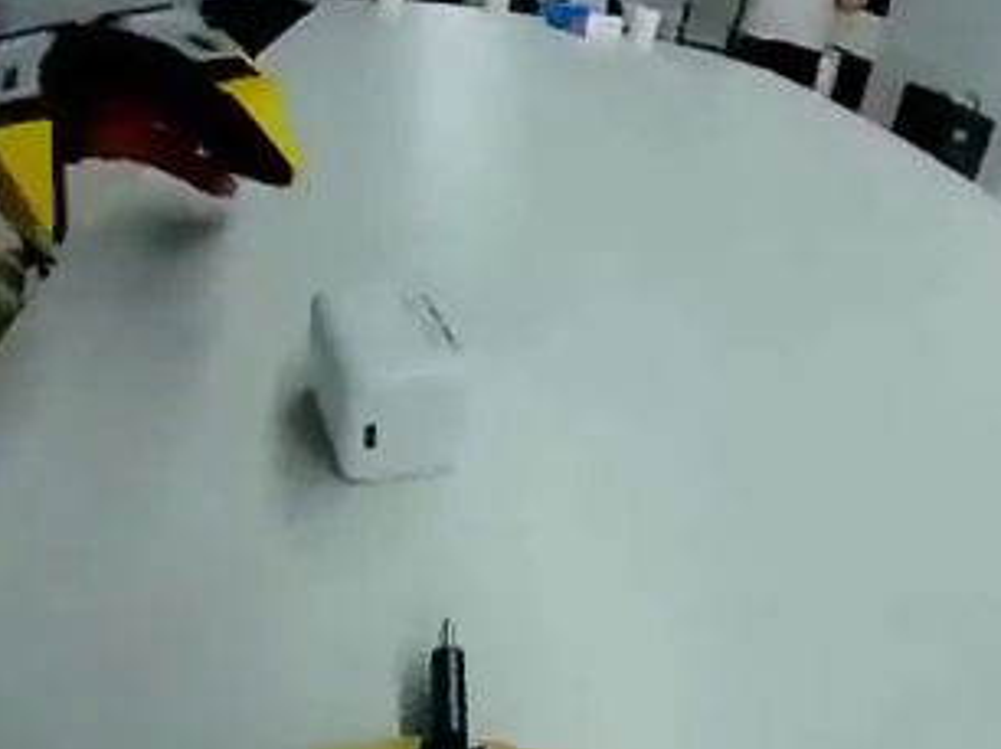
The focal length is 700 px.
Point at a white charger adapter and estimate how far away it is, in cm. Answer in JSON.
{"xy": [387, 354], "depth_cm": 16.9}
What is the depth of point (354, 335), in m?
0.175
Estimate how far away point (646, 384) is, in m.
0.240
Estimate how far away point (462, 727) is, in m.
0.127
